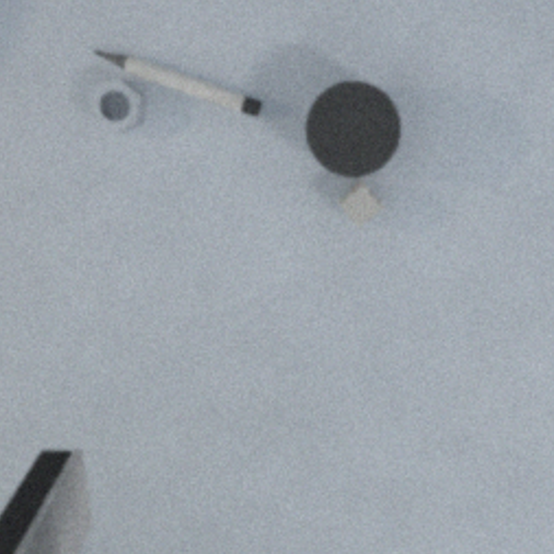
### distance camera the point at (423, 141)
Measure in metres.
about 0.366 metres

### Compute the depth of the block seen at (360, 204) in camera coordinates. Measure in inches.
about 14.1 inches

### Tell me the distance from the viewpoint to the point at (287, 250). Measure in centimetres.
about 38.7 centimetres

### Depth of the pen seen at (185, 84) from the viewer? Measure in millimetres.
about 363 millimetres

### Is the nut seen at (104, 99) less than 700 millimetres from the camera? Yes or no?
yes

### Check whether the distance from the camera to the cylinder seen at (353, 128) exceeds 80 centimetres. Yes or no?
no

